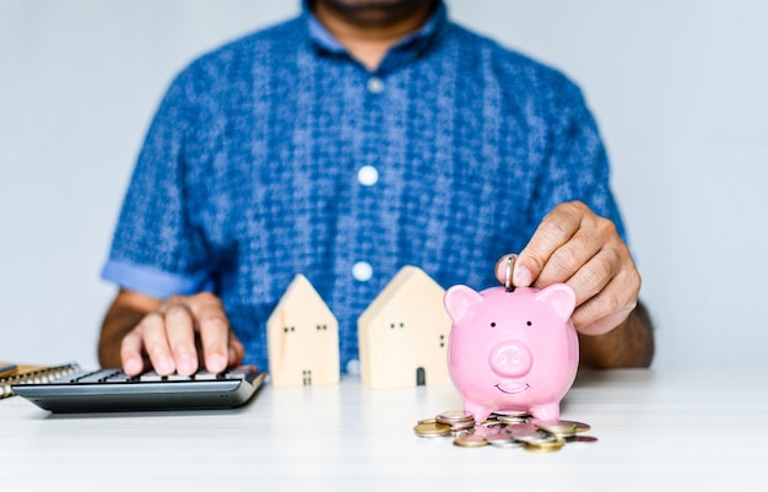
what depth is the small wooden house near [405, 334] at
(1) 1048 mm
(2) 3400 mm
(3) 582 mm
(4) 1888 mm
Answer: (1) 1048 mm
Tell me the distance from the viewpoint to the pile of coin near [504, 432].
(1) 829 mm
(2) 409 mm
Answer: (1) 829 mm
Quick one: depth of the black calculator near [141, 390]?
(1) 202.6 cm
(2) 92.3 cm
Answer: (2) 92.3 cm
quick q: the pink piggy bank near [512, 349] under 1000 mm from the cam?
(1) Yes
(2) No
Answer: (1) Yes
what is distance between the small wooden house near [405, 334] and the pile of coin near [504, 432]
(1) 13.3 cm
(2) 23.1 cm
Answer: (2) 23.1 cm
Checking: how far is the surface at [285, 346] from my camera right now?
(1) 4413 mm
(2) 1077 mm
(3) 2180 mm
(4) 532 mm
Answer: (2) 1077 mm
